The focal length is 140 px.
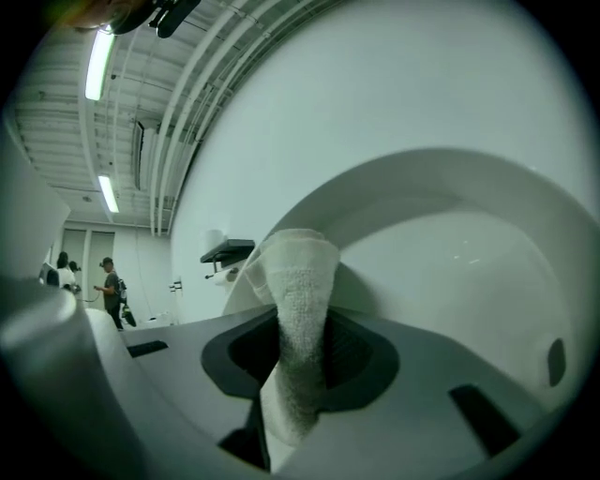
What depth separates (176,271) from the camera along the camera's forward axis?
1.754m

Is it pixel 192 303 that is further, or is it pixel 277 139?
pixel 192 303

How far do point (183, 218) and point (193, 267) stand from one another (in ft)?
2.903

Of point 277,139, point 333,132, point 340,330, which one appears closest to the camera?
point 340,330

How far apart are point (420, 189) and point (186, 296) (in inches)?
74.89

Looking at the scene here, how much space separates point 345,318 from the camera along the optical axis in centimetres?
7.9

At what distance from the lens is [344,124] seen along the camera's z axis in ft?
0.857

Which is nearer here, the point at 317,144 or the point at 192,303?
the point at 317,144

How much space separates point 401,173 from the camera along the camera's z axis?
0.078 m

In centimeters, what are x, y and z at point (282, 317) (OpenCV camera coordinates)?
(-1.1, 5.3, 8.5)

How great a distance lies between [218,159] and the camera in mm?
766

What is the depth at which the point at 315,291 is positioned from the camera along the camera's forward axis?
0.282 feet

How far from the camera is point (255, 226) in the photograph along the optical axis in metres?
0.432

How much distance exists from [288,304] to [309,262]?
0.030m

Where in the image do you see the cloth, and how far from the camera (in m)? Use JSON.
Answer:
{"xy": [301, 301], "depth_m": 0.083}

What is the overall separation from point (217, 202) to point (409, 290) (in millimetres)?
812

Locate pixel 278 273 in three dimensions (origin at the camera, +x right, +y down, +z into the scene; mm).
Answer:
(-14, 24, 90)

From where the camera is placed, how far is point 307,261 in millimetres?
90
